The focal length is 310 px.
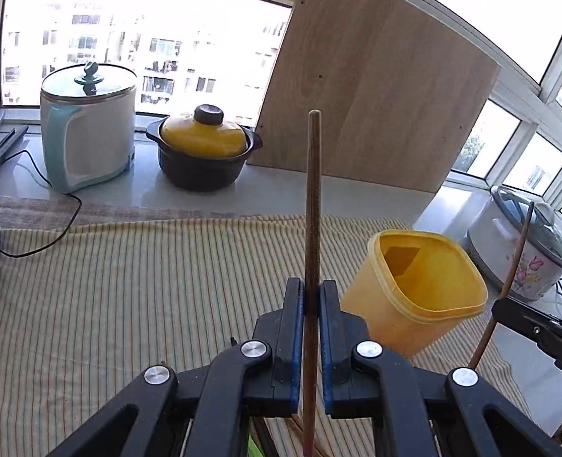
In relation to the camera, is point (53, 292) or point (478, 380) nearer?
point (478, 380)

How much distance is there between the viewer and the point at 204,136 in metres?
0.45

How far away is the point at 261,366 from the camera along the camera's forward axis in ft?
0.26

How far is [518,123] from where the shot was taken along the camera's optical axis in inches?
33.56

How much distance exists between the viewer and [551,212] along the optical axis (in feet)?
1.61

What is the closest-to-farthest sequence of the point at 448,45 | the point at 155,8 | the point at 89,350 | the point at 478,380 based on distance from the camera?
the point at 478,380 < the point at 89,350 < the point at 155,8 < the point at 448,45

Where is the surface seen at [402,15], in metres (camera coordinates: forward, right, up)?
(0.458, 0.224, 0.404)

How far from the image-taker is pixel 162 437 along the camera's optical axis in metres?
0.06

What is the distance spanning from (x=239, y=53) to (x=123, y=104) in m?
0.28

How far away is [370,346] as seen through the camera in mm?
79

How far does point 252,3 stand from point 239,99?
21.2 cm

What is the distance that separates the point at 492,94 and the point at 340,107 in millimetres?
528

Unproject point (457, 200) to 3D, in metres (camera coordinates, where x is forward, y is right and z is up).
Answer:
(0.839, 0.538, 0.082)

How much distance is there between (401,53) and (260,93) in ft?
1.02

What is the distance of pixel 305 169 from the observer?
25.63 inches

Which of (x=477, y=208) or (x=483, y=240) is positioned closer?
(x=483, y=240)

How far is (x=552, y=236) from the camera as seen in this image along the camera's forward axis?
0.48 m

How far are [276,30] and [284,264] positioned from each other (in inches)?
17.88

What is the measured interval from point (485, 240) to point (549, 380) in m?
0.34

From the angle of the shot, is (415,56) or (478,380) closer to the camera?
(478,380)

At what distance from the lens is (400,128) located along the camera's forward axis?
636 millimetres

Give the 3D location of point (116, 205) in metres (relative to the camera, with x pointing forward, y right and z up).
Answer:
(0.420, -0.249, 0.032)

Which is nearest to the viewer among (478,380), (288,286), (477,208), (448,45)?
(478,380)
